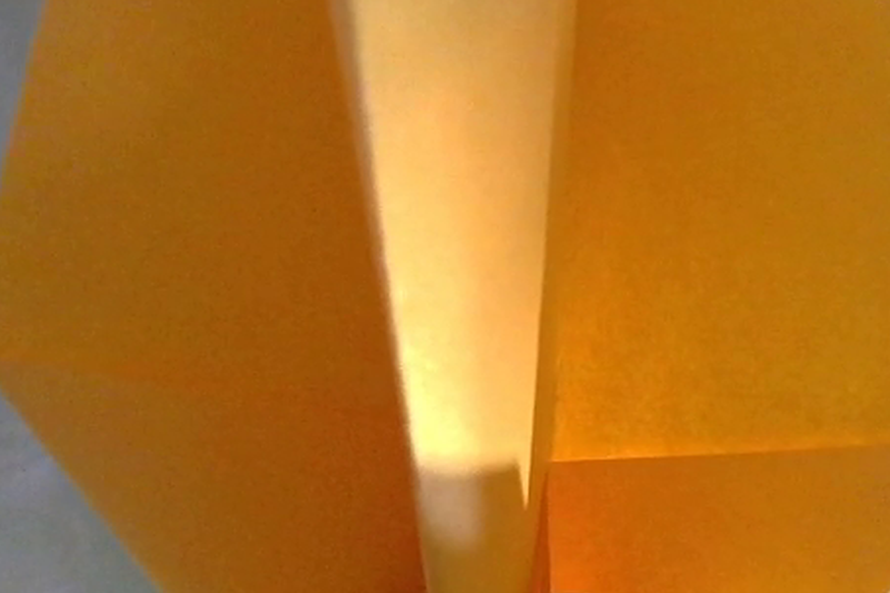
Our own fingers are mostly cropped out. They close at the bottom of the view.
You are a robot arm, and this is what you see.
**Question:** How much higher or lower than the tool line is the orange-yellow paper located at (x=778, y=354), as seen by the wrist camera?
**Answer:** I'd say 34 millimeters up.

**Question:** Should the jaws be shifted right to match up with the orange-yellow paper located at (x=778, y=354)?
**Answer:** yes

